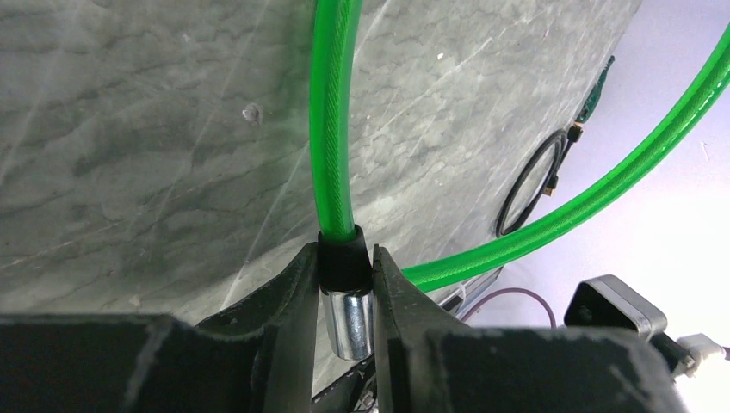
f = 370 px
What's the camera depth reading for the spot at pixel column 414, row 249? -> It's about 27.8 cm away.
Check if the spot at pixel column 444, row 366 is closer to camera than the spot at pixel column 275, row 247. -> Yes.
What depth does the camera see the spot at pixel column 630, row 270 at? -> Depth: 51.0 cm.
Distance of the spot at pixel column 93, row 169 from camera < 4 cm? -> No.
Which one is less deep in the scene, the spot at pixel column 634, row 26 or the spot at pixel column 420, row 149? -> The spot at pixel column 420, row 149, I think.
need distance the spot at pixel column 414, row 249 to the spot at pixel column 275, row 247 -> My estimate is 14.6 cm.
